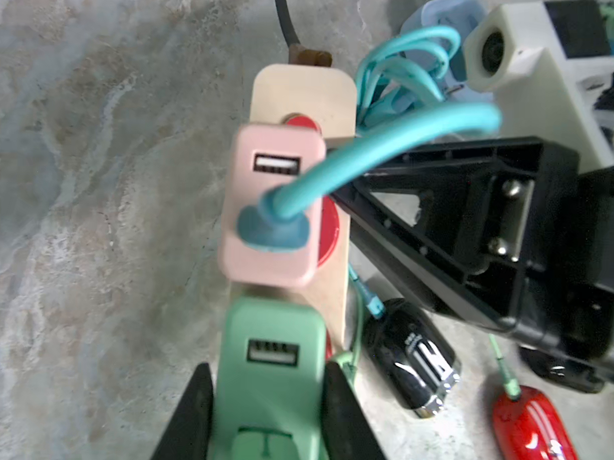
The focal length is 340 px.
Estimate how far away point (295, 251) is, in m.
0.09
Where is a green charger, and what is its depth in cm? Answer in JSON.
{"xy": [271, 376], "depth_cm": 8.0}
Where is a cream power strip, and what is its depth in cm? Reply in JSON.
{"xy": [304, 91], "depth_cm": 14.3}
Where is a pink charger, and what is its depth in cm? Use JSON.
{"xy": [271, 264], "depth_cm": 8.5}
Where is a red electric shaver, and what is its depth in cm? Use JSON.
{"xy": [534, 434], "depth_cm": 25.8}
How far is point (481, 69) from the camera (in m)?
0.17
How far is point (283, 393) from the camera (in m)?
0.08
